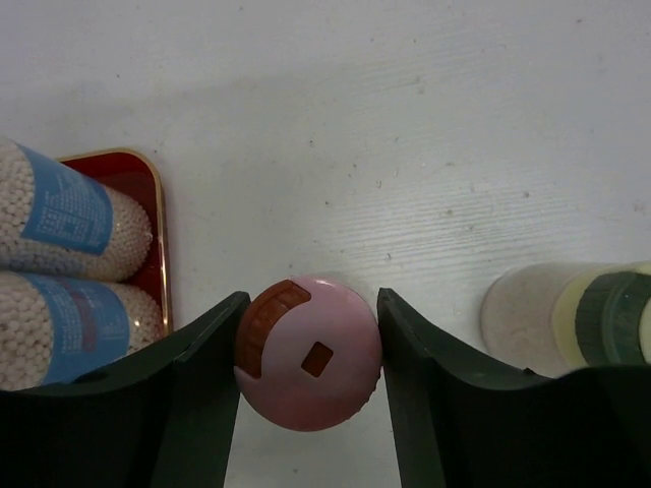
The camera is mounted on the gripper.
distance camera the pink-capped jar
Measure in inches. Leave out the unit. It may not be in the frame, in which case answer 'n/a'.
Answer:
4.5
